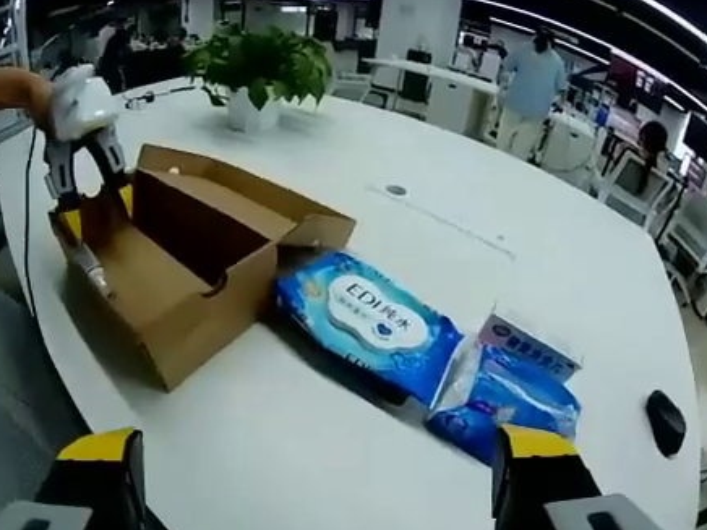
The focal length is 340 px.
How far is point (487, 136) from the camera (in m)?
2.728
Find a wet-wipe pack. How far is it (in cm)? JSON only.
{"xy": [367, 326], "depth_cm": 31.5}
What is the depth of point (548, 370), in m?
0.283
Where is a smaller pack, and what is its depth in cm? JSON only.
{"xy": [506, 391], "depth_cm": 25.0}
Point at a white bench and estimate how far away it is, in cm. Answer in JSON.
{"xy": [331, 501], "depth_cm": 23.1}
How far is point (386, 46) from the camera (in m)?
4.498
